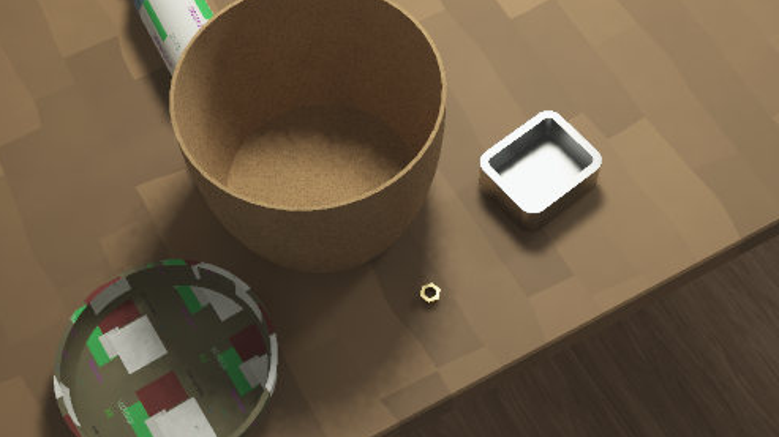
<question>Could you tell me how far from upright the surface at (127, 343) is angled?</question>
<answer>around 90 deg</answer>
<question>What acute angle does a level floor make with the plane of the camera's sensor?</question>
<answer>around 28 deg</answer>
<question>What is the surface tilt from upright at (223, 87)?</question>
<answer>around 8 deg</answer>
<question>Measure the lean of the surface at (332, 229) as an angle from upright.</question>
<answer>around 2 deg</answer>
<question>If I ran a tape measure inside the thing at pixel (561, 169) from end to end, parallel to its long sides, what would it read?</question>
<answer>around 63 millimeters</answer>
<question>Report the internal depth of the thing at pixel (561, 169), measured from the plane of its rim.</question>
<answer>around 24 millimeters</answer>
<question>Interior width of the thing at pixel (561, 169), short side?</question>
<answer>around 50 millimeters</answer>
